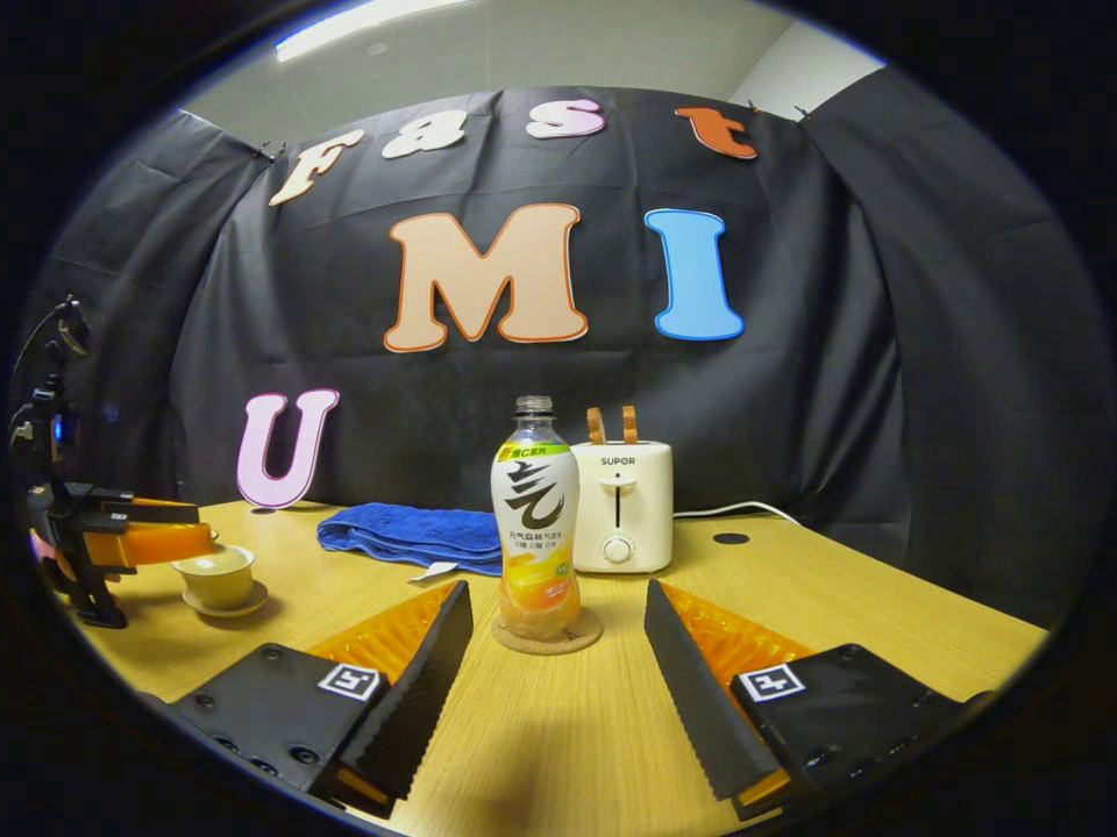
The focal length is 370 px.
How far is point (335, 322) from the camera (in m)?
0.661
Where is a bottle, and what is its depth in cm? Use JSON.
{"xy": [533, 474], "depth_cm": 23.1}
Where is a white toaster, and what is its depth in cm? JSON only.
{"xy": [626, 498], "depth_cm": 39.1}
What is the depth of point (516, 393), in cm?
65.6
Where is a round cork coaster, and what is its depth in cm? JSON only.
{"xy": [584, 631], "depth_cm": 26.7}
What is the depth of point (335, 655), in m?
0.075
